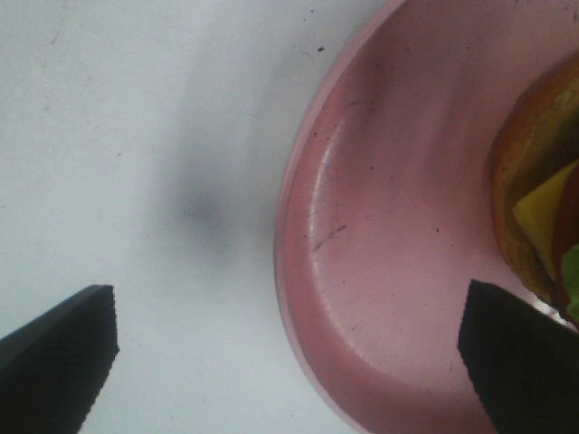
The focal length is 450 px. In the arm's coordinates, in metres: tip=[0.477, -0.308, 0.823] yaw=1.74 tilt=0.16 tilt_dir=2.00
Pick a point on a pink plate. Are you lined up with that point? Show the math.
Pink plate: at (384, 239)
Going straight down, the gripper lands at: (261, 226)
Gap right in the image ~ 0.049 m
Gap up in the image ~ -0.005 m
Image right, in the arm's axes = (cos(yaw), sin(yaw)) = (cos(1.74), sin(1.74)) = (-0.168, 0.986)
Image up, in the arm's axes = (-sin(yaw), cos(yaw)) = (-0.986, -0.168)
Move = gap right * image right + gap up * image up = 0.049 * (-0.168, 0.986) + (-0.005) * (-0.986, -0.168) = (-0.003, 0.049) m
Goal = tip + move = (0.477, -0.308) + (-0.003, 0.049) = (0.474, -0.259) m
Distance to move = sqrt((-0.003)**2 + 0.049**2) = 0.049 m
Lined up (within 0.02 m)? 0.049 >= 0.02, so no
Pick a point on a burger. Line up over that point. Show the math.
Burger: at (536, 148)
Going straight down, the gripper lands at: (261, 226)
Gap right in the image ~ 0.091 m
Gap up in the image ~ 0.036 m
Image right, in the arm's axes = (cos(yaw), sin(yaw)) = (cos(1.74), sin(1.74)) = (-0.168, 0.986)
Image up, in the arm's axes = (-sin(yaw), cos(yaw)) = (-0.986, -0.168)
Move = gap right * image right + gap up * image up = 0.091 * (-0.168, 0.986) + 0.036 * (-0.986, -0.168) = (-0.051, 0.084) m
Goal = tip + move = (0.477, -0.308) + (-0.051, 0.084) = (0.426, -0.224) m
Distance to move = sqrt((-0.051)**2 + 0.084**2) = 0.098 m
Lined up before the move (within 0.02 m)? 0.098 >= 0.02, so no
